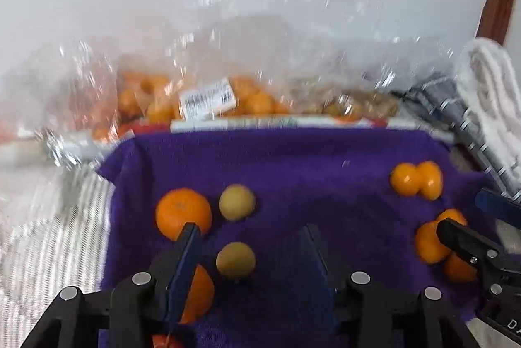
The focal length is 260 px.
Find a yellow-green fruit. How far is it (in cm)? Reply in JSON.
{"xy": [235, 260], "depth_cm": 15.4}
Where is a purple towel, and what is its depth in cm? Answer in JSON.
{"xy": [296, 175], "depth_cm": 23.1}
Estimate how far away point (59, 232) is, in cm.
17.0
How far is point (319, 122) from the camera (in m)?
0.25
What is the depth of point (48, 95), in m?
0.20
